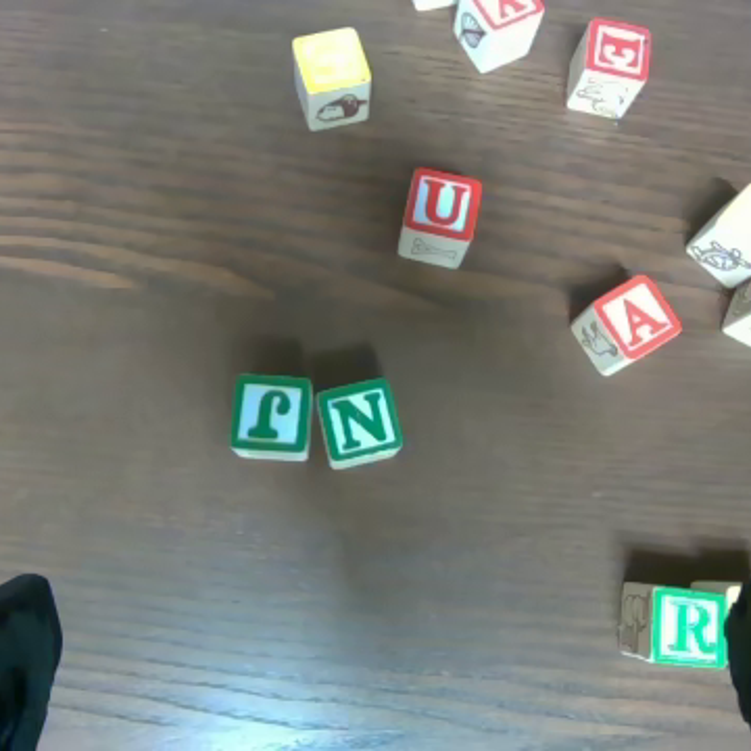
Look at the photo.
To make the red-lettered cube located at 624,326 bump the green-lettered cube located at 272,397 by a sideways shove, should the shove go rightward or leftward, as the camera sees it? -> leftward
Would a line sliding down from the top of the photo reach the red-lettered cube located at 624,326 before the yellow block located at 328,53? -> no
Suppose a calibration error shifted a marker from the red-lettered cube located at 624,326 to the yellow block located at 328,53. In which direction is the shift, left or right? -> left
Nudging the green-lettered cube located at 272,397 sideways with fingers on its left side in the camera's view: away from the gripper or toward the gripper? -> toward the gripper
